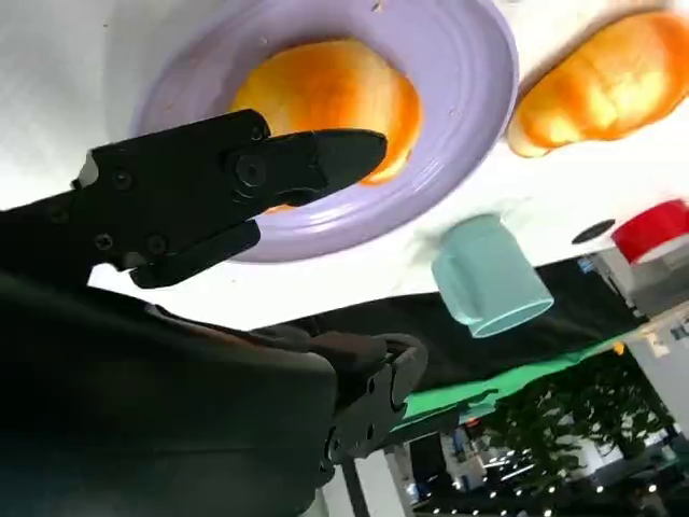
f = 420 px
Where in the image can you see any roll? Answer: (323, 102)
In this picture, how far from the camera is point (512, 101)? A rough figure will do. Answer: From the viewpoint of this photo, point (512, 101) is 22 cm away.
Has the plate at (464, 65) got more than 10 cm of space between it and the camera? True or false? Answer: true
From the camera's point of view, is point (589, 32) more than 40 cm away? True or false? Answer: false
